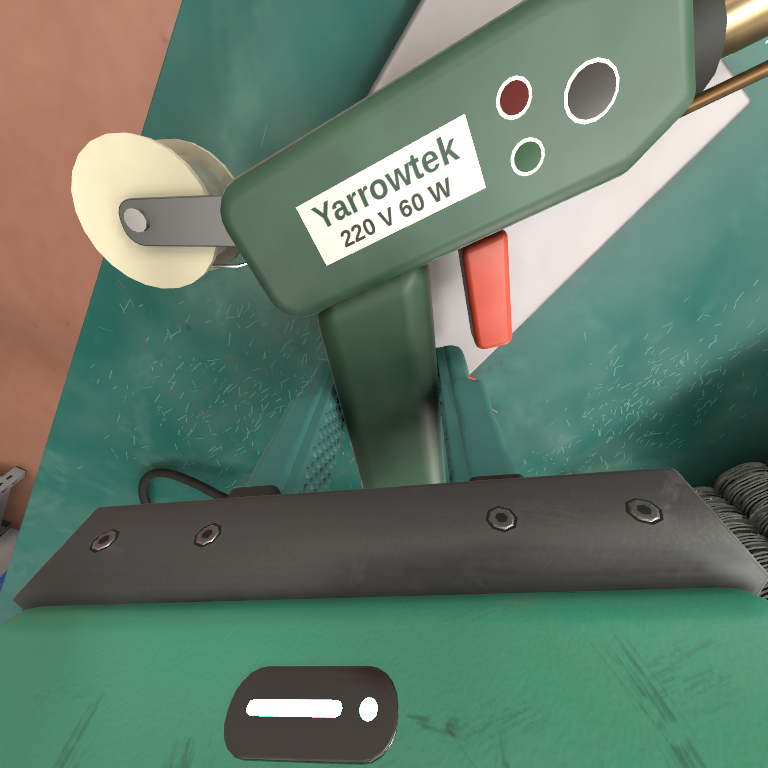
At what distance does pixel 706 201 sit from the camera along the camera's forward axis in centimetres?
15.6

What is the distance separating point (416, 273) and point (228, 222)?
0.053 m

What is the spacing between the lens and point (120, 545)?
65mm

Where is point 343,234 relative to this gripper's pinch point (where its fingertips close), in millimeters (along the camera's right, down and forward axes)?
(-14, -35, -58)

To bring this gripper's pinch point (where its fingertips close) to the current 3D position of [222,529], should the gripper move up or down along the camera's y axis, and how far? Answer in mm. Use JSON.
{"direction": "down", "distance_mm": 30}

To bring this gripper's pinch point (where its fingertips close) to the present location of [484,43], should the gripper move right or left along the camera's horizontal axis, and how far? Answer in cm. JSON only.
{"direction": "right", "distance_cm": 1.8}

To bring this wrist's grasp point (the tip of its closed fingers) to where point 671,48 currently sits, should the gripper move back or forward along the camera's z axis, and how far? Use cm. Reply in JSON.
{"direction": "back", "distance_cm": 8.0}

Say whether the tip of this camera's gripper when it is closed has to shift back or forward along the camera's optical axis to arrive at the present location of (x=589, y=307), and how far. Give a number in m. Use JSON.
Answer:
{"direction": "forward", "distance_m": 0.030}

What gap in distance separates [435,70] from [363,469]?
122 millimetres

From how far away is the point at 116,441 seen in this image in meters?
0.251

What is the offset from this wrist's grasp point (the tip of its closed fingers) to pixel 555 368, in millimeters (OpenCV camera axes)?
(93, -4, 49)

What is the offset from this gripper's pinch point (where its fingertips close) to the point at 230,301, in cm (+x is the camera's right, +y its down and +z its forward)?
(-8.6, -4.0, 4.0)

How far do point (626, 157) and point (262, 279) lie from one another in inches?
3.78

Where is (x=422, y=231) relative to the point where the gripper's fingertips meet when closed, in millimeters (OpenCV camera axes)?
(7, -35, -59)

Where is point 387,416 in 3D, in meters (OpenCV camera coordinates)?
(0.001, 0.011, 0.126)

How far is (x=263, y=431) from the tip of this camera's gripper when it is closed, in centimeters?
12.5

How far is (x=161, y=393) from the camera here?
0.227 m

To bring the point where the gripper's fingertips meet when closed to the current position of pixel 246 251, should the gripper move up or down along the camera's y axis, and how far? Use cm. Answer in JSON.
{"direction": "up", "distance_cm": 3.2}

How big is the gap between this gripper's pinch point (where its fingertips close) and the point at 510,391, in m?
0.092

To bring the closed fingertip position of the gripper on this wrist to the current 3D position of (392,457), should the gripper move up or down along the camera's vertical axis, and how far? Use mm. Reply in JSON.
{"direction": "down", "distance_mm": 32}
